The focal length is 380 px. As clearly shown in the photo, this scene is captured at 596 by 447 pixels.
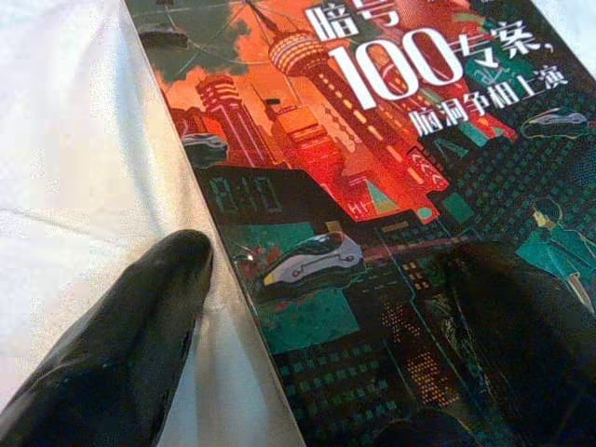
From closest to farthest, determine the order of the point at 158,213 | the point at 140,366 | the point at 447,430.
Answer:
the point at 140,366 < the point at 447,430 < the point at 158,213

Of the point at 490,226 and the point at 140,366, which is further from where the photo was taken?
the point at 490,226

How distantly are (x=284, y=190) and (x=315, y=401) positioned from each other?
5.3 centimetres

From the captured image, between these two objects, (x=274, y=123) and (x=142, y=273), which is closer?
(x=142, y=273)

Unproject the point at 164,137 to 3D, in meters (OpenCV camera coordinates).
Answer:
(-0.041, -0.026, 0.113)

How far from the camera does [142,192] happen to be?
0.106m

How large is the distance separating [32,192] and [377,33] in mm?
116

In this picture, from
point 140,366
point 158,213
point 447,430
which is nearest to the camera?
point 140,366

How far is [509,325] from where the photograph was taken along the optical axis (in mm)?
73

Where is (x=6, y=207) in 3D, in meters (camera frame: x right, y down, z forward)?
(-0.078, -0.005, 0.101)

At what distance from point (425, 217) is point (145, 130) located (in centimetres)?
8.5

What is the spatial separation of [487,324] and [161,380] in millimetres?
69

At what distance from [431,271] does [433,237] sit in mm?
10

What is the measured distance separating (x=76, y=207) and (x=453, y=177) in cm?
10.6

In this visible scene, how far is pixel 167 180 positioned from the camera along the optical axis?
108 mm

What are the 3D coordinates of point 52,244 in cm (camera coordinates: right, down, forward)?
(-6.5, 0.5, 9.8)

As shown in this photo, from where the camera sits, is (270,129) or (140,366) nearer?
(140,366)

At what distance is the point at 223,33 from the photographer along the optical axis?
0.120 meters

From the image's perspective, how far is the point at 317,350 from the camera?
8.9cm

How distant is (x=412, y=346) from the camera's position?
3.58 inches

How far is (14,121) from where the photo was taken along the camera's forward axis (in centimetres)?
11.1

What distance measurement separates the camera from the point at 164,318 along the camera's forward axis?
7.0 cm

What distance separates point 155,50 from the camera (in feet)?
0.384
